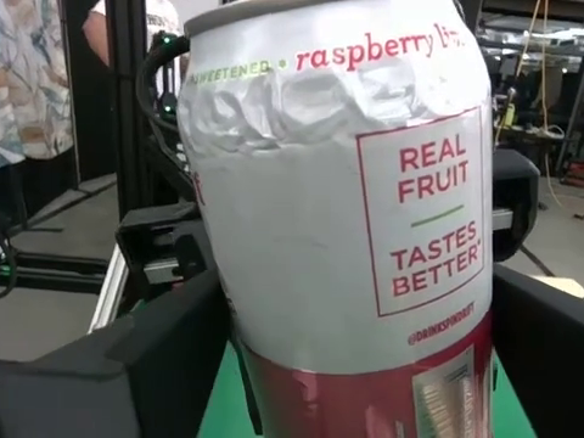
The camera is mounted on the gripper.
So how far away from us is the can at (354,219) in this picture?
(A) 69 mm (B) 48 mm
A
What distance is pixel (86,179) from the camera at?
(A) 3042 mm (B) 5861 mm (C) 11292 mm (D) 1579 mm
A
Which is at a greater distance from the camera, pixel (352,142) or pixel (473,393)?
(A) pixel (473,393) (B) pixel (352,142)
A
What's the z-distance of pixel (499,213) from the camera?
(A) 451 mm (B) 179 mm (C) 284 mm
B
